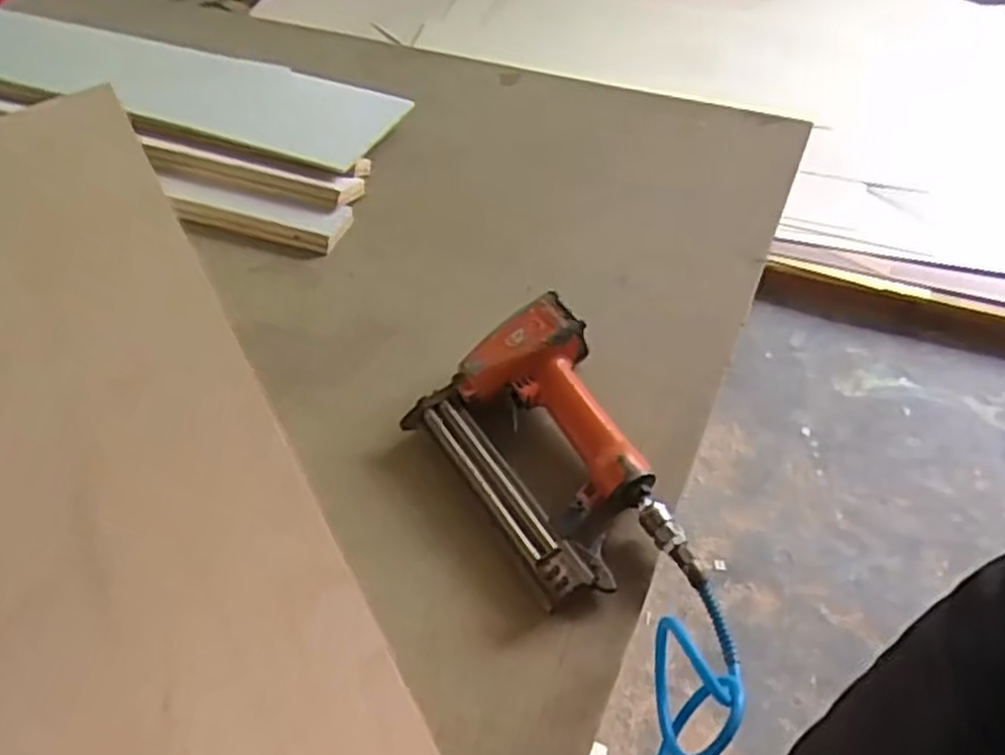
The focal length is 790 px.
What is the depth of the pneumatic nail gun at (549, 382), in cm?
64.2
